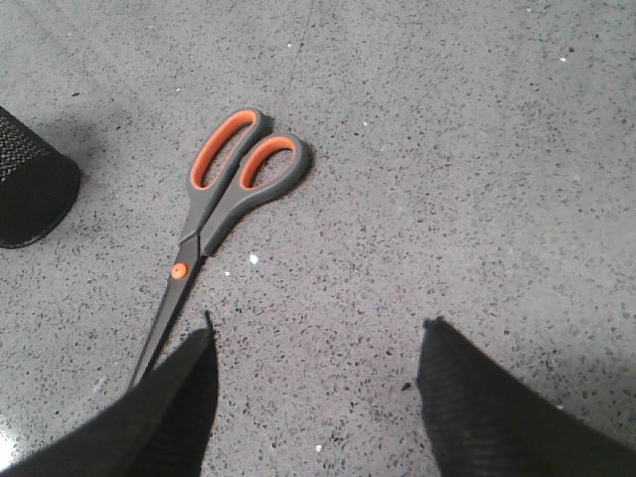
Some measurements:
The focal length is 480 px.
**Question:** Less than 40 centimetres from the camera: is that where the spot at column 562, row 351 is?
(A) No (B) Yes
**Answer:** (B) Yes

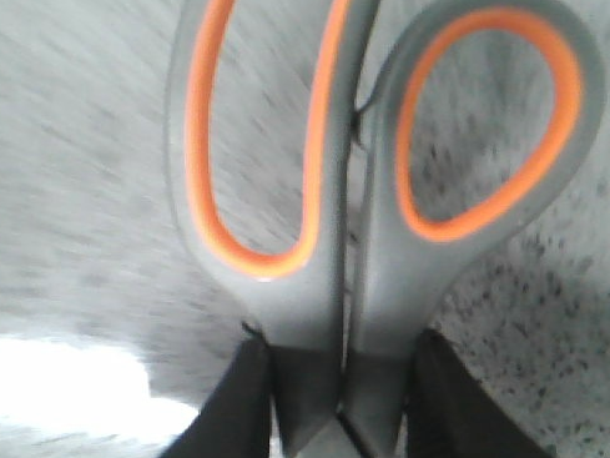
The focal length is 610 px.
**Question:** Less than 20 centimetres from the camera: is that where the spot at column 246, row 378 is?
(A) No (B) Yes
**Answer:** (B) Yes

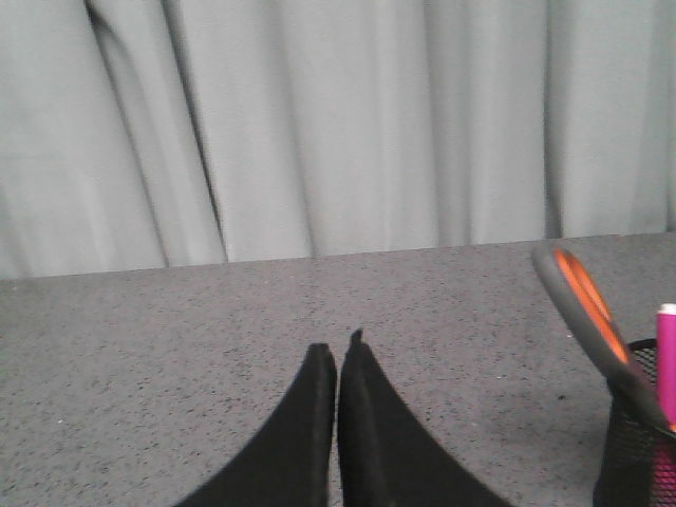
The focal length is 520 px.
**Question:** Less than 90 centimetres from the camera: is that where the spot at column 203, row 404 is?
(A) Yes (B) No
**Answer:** (A) Yes

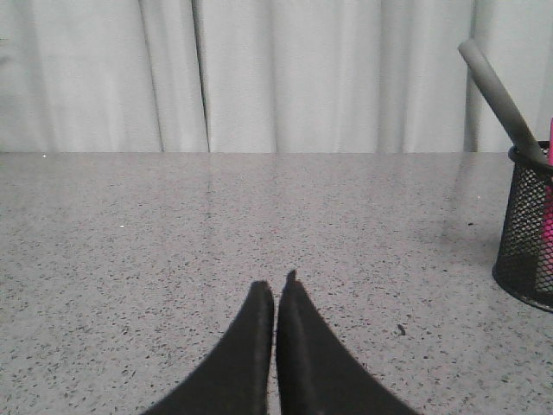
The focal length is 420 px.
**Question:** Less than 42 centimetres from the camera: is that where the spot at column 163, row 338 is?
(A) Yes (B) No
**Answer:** (A) Yes

